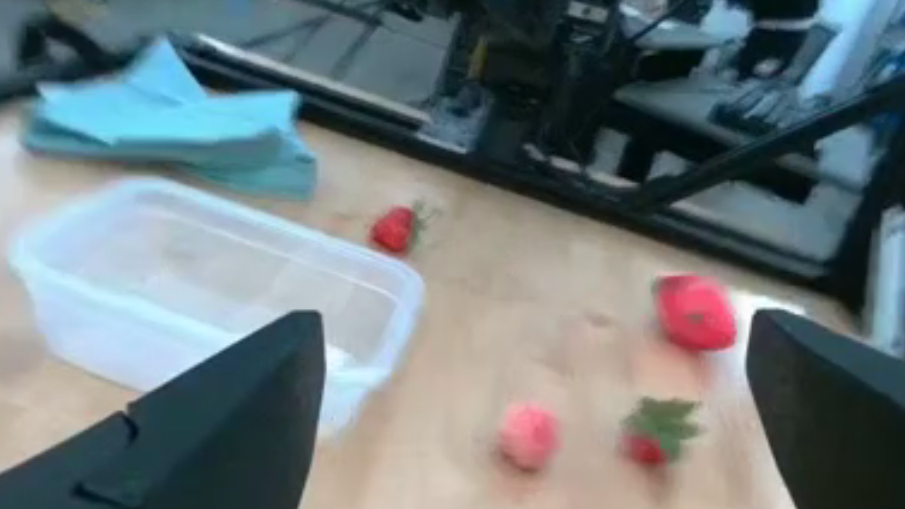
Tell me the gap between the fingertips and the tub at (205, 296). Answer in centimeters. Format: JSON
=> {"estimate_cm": 35.8}
